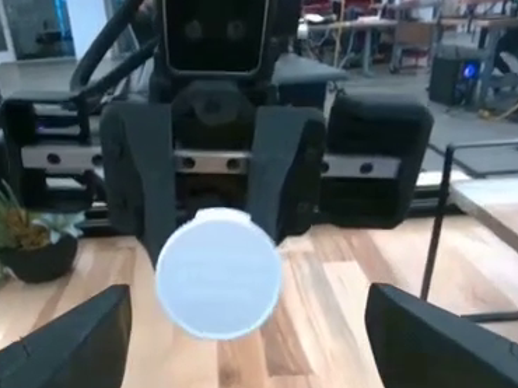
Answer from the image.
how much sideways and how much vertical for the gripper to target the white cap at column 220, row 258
Left 0.8 cm; up 1.7 cm.
